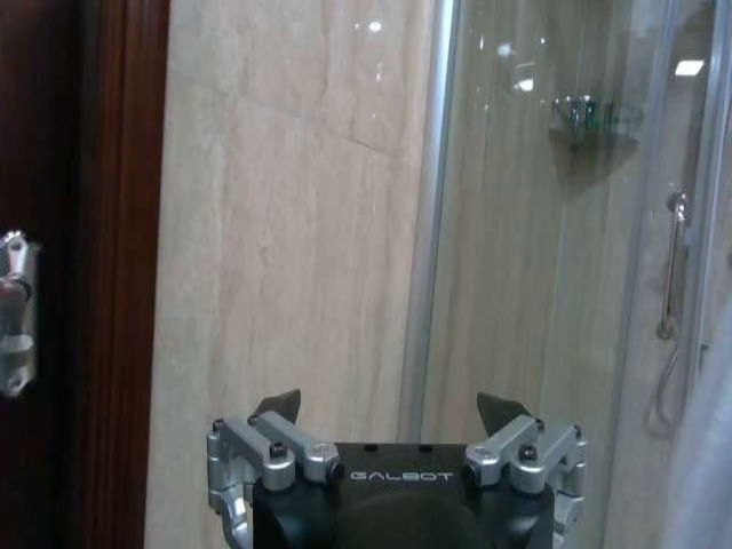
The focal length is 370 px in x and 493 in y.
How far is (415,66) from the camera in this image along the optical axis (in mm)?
748

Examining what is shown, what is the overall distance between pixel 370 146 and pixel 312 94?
0.14 meters

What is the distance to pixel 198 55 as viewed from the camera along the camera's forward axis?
469mm

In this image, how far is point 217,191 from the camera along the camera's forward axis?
500 mm

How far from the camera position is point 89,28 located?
407mm

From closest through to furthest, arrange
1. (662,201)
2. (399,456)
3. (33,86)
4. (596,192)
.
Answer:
(399,456), (33,86), (662,201), (596,192)

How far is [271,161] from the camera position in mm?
551

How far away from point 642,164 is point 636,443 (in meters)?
0.30

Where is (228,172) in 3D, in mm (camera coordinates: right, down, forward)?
(-194, -109, 508)

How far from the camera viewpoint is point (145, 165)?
423 millimetres

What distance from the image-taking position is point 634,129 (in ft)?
1.79

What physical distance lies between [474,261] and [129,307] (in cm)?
60.3

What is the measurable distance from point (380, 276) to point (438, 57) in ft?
1.19

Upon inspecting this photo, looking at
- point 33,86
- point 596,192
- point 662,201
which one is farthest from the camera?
point 596,192

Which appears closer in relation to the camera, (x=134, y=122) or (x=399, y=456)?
(x=399, y=456)

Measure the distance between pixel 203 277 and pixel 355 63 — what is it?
37.0cm

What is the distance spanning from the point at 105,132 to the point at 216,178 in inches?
5.01

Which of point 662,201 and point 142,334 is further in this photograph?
point 662,201

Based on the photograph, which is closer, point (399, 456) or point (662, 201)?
point (399, 456)

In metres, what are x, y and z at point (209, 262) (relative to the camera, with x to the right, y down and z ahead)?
(-0.216, -0.017, 0.502)

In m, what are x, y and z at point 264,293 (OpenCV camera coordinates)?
(-0.160, 0.016, 0.563)

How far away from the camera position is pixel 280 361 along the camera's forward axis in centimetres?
59.3

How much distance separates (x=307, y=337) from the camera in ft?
2.05
